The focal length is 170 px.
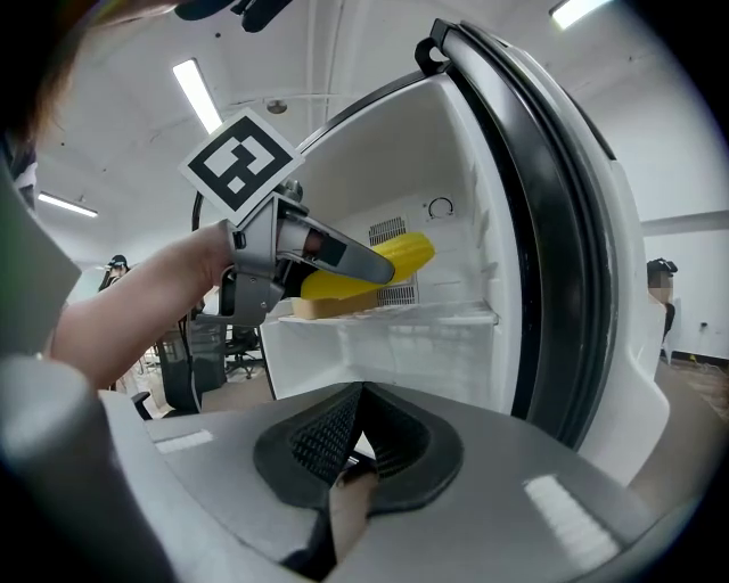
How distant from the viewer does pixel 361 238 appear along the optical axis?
416 millimetres

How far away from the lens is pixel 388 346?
394 mm

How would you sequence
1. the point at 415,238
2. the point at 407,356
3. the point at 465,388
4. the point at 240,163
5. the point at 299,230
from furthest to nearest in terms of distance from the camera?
the point at 407,356 > the point at 465,388 > the point at 415,238 > the point at 299,230 > the point at 240,163

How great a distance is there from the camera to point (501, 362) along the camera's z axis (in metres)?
0.11

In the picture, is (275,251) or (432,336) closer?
(275,251)

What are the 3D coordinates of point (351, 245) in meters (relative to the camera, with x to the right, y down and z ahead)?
(-0.010, -0.036, 0.134)

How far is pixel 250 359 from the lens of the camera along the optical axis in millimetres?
2222

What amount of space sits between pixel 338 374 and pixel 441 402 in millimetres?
420

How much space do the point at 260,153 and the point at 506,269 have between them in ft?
0.59

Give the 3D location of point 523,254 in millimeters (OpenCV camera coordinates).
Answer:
(103, -24, 87)

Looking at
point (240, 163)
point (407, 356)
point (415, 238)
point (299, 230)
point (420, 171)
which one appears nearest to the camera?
point (240, 163)

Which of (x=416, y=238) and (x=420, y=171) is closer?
(x=416, y=238)

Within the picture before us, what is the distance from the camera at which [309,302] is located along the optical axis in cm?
26.7

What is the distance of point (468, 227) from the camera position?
278mm

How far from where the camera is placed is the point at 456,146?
17.1cm

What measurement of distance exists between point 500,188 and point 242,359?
116.67 inches

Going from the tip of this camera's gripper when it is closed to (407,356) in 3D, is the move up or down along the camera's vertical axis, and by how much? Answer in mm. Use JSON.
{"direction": "down", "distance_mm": 96}

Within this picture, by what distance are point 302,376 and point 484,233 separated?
1.423 ft

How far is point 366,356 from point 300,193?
39.9cm

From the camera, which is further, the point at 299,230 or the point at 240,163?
the point at 299,230

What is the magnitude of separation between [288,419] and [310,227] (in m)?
0.12

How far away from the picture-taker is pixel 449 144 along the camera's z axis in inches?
7.05

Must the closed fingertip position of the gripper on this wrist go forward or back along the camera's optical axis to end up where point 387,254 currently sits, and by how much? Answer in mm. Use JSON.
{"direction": "forward", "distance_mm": 68}

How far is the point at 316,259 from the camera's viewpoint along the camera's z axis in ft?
0.42

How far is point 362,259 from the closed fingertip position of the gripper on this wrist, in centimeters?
8.8

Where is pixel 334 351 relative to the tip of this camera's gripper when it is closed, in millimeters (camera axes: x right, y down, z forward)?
(-77, 115, 356)

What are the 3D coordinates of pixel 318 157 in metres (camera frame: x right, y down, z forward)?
(-0.068, -0.197, 0.212)
